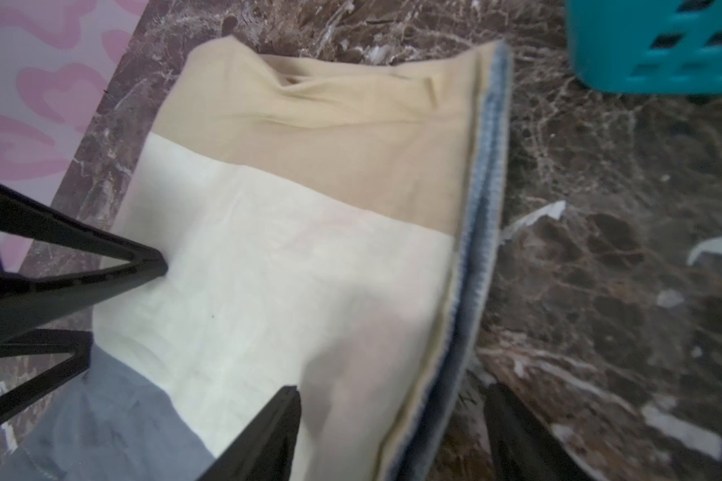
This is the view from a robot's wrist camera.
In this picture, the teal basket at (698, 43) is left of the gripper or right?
Right.
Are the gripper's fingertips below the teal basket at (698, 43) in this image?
Yes.
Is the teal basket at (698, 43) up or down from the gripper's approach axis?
Up.
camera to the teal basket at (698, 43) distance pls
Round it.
0.07 m.
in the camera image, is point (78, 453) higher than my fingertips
No.
